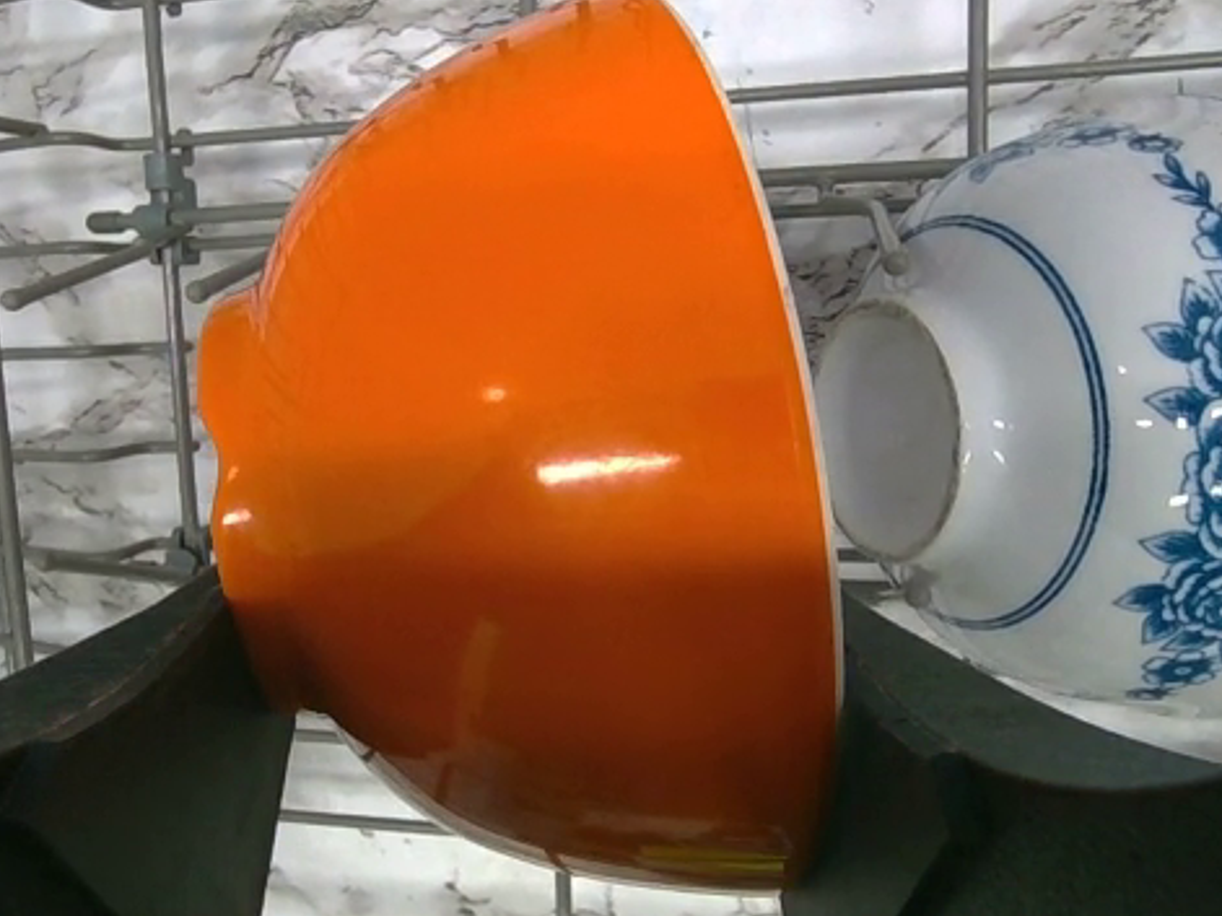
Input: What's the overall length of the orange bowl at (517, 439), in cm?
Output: Around 9.1 centimeters
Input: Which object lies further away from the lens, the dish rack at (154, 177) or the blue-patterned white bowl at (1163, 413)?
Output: The dish rack
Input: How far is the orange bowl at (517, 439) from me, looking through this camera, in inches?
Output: Around 3.8 inches
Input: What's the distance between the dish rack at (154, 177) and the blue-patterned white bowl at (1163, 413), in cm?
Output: Around 25.4 centimeters
